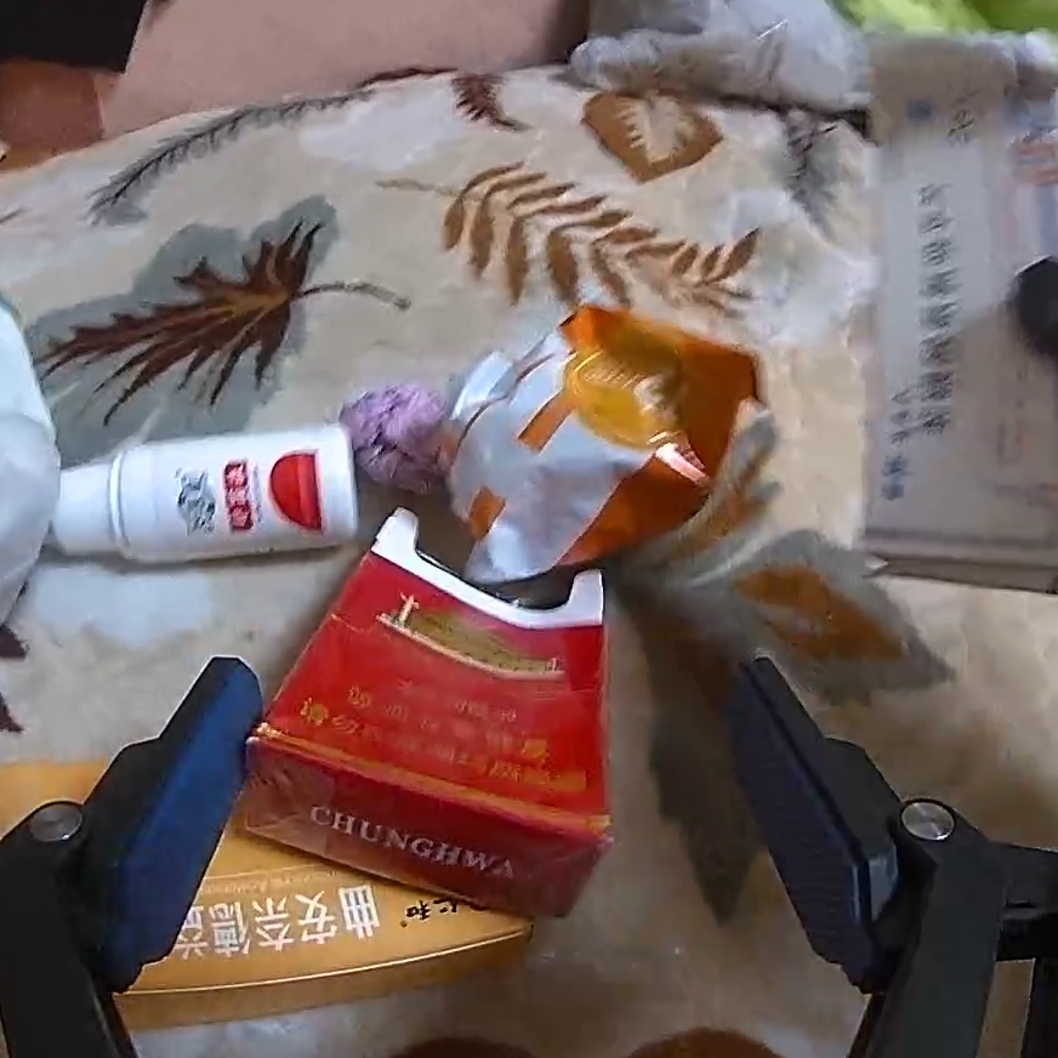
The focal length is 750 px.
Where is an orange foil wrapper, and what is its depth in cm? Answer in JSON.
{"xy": [593, 442], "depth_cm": 14.7}
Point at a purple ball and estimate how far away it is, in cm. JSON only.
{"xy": [394, 426], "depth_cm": 19.1}
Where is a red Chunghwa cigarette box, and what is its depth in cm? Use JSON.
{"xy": [449, 731], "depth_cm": 11.5}
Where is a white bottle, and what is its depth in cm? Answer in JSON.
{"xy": [219, 491], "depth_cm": 16.6}
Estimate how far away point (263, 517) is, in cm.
16.9
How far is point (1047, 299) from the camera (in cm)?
10.5
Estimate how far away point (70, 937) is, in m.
0.05
